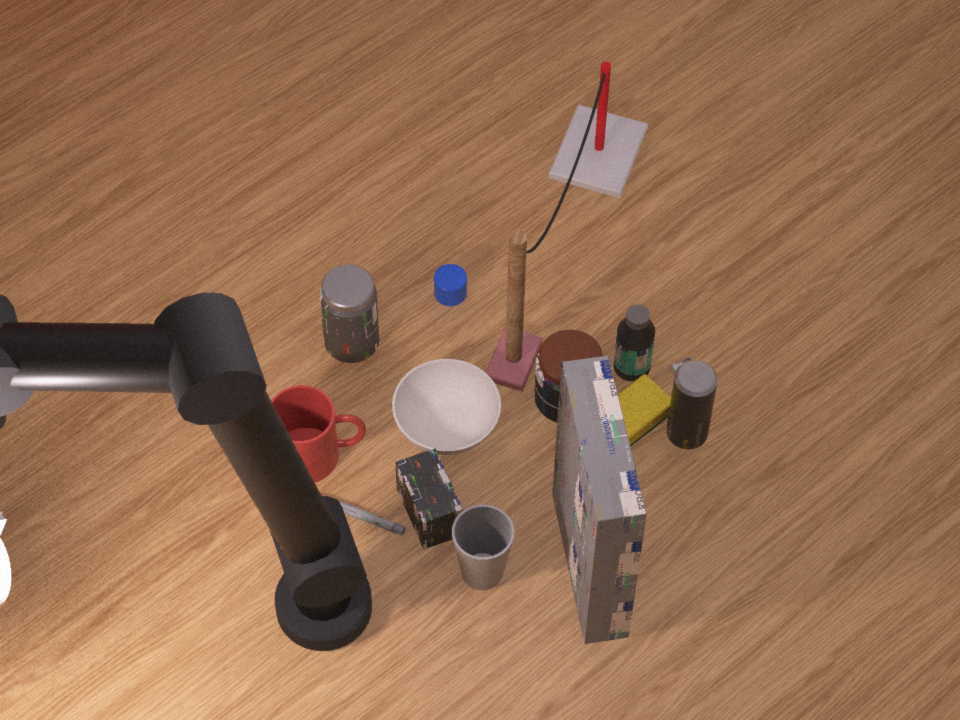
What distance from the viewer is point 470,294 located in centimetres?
289.3

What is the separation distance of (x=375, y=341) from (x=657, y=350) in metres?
0.367

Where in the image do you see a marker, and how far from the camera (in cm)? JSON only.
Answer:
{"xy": [372, 519], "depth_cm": 269.3}

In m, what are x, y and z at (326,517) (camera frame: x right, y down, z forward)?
(-0.170, 0.175, 2.427)

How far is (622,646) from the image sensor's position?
2.615 meters

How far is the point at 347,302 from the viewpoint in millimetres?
2726

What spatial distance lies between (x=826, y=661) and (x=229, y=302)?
0.912 metres

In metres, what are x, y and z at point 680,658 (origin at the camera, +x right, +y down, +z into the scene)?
(0.239, 0.356, 2.607)

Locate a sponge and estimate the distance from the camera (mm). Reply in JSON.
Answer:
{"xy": [643, 407], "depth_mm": 2764}

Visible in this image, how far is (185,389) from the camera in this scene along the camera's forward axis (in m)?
2.072

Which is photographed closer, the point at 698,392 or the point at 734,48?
the point at 698,392

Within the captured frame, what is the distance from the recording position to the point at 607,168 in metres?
2.991

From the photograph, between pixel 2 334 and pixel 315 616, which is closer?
pixel 2 334

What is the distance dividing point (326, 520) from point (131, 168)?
2.586ft

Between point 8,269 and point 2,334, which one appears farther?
point 8,269

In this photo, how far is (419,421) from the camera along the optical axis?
2.779 m

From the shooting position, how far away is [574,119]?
3.037 metres

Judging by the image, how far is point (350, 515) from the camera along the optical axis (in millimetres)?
2703

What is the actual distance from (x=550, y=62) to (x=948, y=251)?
62.3 cm
